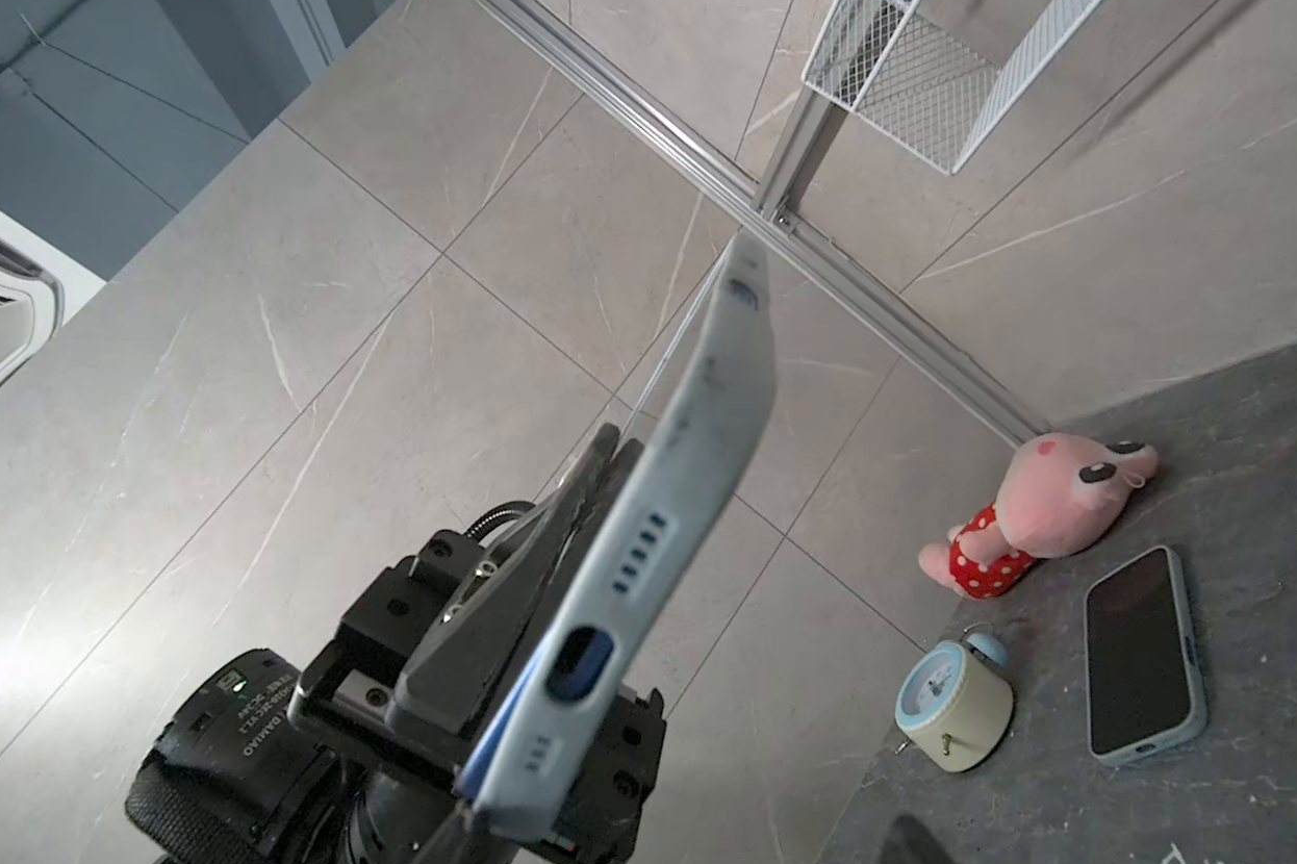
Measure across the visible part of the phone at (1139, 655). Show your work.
Real size ≈ 7.2 cm
Opposite edges: (1085, 665), (1195, 645)
Size in the image = √((1195 − 1085)² + (665 − 645)²) = 112 px
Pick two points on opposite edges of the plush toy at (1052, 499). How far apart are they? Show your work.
Real size ≈ 17.8 cm
Opposite edges: (962, 593), (1104, 445)
Size in the image = √((1104 − 962)² + (593 − 445)²) = 205 px
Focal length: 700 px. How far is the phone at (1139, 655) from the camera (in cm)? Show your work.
Depth = focal length × real size ÷ size in the image = 700 × 7.2 ÷ 112 = 45.0 cm
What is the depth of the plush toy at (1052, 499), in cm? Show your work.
Depth = focal length × real size ÷ size in the image = 700 × 17.8 ÷ 205 = 60.8 cm
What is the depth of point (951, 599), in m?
0.827
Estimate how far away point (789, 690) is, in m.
0.780
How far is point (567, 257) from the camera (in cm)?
83.6
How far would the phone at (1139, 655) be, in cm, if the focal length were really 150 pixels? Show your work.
Depth = focal length × real size ÷ size in the image = 150 × 7.2 ÷ 112 = 9.6 cm
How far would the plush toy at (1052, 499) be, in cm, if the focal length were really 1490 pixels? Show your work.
Depth = focal length × real size ÷ size in the image = 1490 × 17.8 ÷ 205 = 129.4 cm
